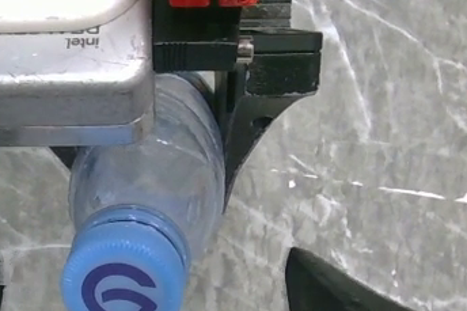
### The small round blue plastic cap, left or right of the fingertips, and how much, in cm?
left 0.5 centimeters

